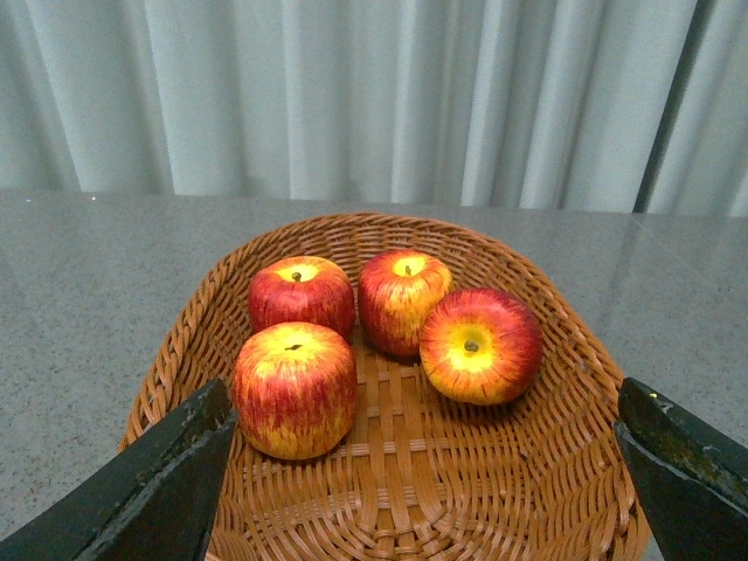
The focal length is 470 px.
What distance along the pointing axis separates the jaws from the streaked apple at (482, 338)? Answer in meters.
Roughly 0.133m
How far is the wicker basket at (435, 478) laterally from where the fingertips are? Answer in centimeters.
Right: 2.4cm
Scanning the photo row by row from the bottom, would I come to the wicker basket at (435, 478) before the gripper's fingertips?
Yes
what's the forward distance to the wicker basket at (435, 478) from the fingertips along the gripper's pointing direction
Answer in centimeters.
Roughly 8.9cm
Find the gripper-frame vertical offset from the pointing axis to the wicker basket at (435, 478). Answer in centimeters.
Down: 14.5cm
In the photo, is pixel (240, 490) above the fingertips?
No
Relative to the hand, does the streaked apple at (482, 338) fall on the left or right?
Right
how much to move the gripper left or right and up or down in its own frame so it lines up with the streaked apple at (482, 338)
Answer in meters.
Right: 0.052m, down: 0.085m
